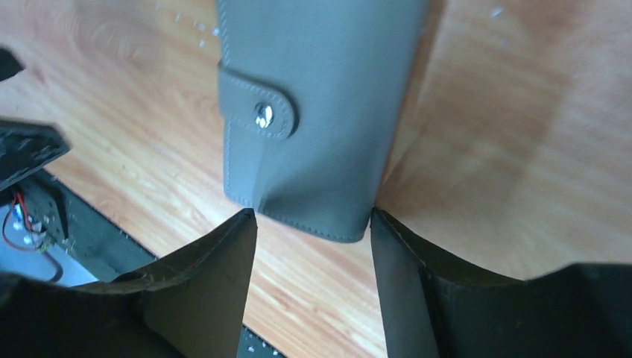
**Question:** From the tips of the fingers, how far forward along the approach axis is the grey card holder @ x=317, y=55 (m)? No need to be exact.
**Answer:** 0.02 m

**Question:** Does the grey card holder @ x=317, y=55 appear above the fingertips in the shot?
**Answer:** yes

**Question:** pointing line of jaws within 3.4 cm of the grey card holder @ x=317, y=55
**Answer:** no

